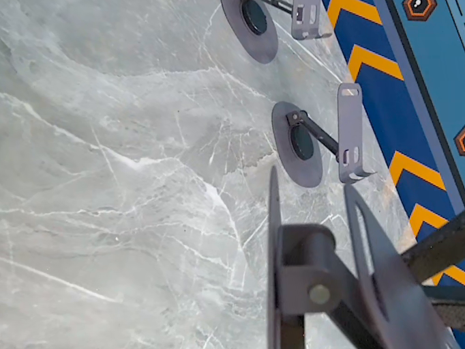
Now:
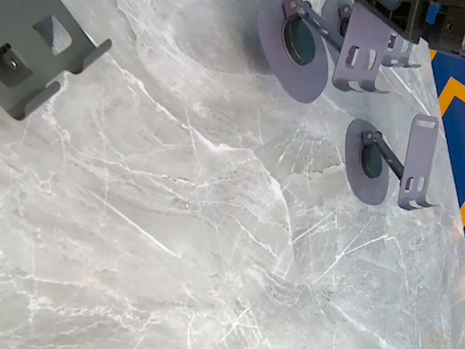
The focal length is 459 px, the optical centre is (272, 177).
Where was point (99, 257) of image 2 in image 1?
[18, 333]
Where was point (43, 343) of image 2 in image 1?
out of view
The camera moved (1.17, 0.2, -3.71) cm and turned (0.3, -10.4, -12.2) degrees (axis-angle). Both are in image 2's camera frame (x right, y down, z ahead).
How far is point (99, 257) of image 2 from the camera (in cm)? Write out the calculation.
Same point in image 1: (18, 333)
Lens distortion: small, but non-square pixels can throw off triangulation
Depth by eye ≈ 24.8 cm
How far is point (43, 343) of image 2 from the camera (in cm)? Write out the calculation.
Same point in image 1: out of view, so can't triangulate
Depth by eye ≈ 22.1 cm
